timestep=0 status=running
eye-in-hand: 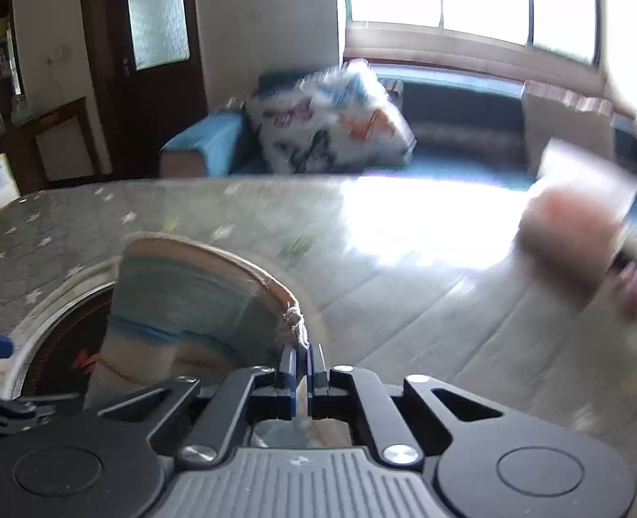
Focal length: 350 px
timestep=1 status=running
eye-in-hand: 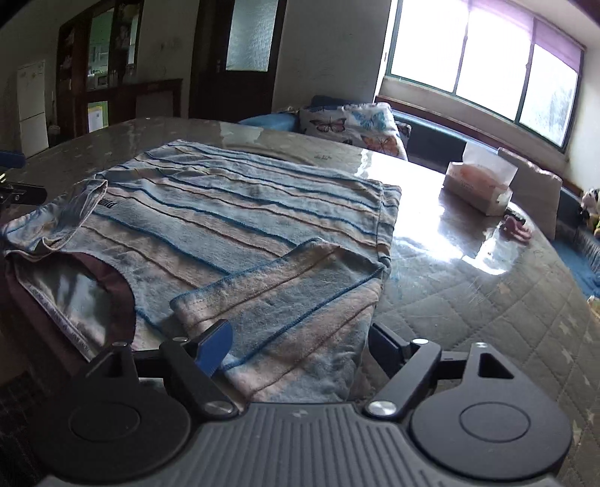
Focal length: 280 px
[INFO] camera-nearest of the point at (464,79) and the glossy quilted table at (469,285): The glossy quilted table at (469,285).
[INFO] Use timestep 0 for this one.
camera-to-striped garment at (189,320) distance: 142 millimetres.
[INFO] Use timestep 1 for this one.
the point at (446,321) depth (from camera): 203 millimetres.
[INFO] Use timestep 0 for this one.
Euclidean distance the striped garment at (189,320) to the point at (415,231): 277 millimetres.
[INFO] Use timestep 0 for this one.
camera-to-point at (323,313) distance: 266 millimetres.
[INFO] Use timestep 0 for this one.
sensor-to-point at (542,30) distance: 1716 millimetres.
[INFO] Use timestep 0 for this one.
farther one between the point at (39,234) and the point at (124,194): The point at (124,194).
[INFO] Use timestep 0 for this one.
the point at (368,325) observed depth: 254 millimetres.
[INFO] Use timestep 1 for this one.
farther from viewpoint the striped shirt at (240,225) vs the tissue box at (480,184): The tissue box.
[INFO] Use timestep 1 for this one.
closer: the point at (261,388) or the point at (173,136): The point at (261,388).
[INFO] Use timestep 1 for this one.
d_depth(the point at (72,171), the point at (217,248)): 128 millimetres.
